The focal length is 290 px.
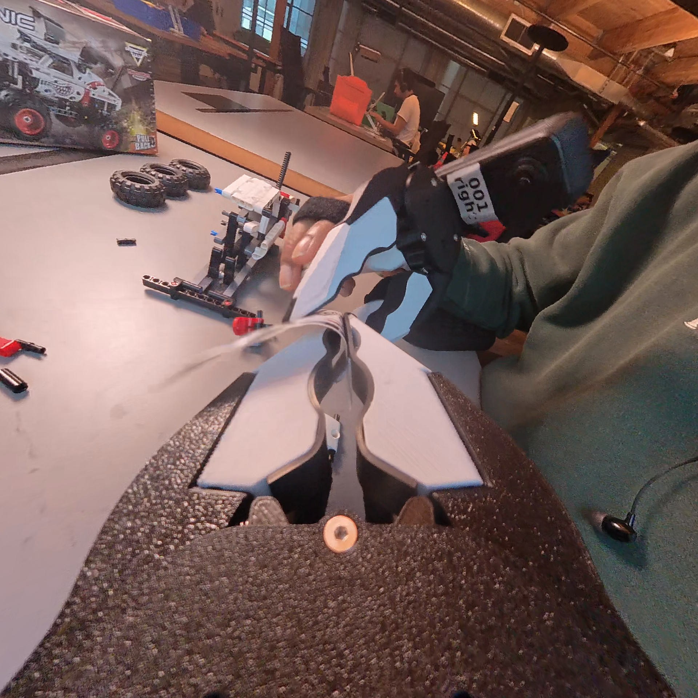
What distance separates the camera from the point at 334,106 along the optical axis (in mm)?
2590

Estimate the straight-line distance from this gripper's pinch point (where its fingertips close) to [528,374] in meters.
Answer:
0.251

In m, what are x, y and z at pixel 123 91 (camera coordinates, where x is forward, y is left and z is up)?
(0.405, 0.313, 0.356)

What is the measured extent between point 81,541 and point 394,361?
0.551ft

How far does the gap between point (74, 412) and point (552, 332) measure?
406 millimetres

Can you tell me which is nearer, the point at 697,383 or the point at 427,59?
the point at 697,383

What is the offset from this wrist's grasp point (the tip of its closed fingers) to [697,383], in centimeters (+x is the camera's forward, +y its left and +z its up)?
(1.8, -20.3, -3.5)

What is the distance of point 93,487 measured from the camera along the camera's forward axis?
15.3 centimetres

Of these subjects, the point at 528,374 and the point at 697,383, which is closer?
the point at 697,383

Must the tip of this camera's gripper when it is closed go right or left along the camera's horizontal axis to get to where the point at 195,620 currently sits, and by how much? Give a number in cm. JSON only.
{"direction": "left", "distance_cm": 2.2}

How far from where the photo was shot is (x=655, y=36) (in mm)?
3913

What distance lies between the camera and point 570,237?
0.332 meters

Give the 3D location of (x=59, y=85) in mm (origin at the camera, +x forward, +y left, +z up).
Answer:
(355, 352, 319)

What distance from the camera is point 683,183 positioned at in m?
0.238

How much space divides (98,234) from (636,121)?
7.769 metres

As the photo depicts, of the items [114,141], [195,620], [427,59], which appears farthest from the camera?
[427,59]

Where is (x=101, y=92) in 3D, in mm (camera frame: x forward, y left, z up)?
(389, 328, 340)

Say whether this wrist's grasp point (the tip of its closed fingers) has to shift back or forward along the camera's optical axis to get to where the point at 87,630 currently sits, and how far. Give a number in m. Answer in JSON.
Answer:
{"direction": "back", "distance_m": 0.109}

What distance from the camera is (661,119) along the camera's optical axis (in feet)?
15.174

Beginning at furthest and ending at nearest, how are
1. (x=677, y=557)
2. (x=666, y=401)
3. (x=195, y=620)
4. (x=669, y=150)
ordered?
(x=669, y=150) > (x=666, y=401) > (x=677, y=557) > (x=195, y=620)

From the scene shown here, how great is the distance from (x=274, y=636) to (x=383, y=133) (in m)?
4.000

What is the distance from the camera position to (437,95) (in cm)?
440.6

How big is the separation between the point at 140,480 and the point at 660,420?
264mm

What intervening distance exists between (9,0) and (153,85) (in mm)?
148

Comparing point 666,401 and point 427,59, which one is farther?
point 427,59

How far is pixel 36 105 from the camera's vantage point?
0.350 meters

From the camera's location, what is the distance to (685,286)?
20.1cm
